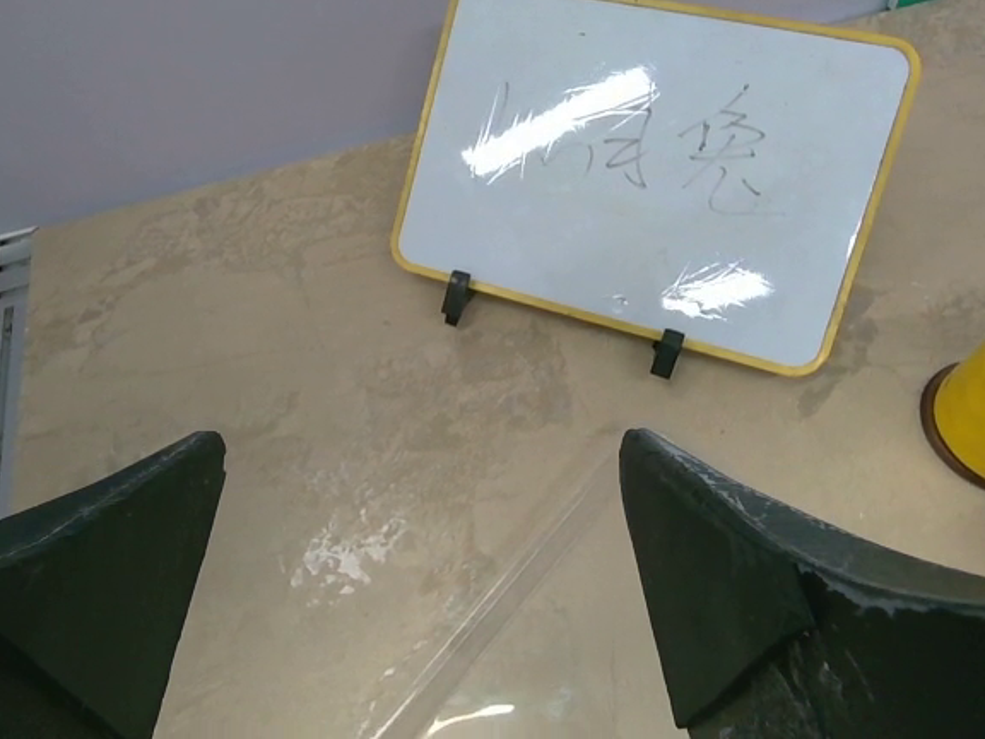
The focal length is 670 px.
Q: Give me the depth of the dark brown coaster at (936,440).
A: around 40.6 centimetres
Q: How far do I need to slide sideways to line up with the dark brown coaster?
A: 30.6 centimetres to the right
